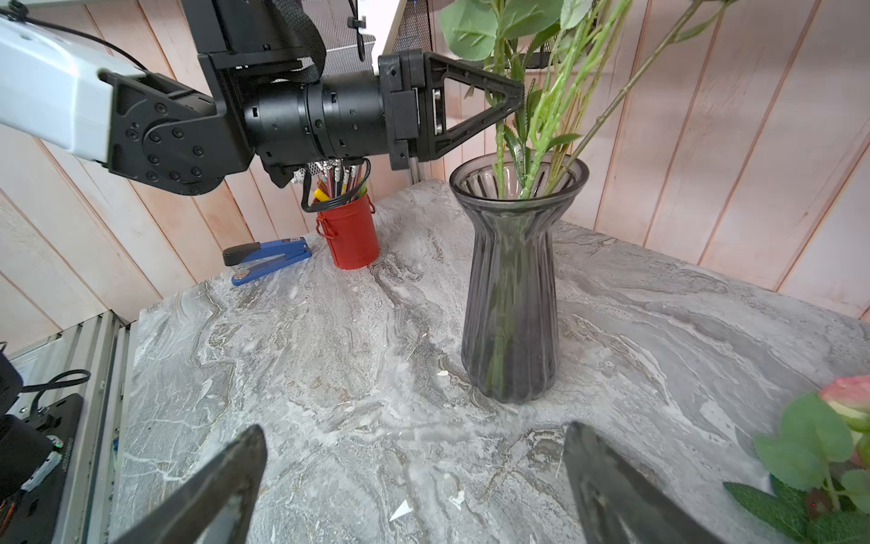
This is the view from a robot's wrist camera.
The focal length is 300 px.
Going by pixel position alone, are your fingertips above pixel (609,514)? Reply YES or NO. YES
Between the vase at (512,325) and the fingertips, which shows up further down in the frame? the fingertips
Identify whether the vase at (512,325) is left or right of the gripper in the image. right
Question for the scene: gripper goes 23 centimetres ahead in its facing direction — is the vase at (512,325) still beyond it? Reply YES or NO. NO
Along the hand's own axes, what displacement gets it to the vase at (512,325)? right 8.3 centimetres / down 7.8 centimetres / forward 16.2 centimetres
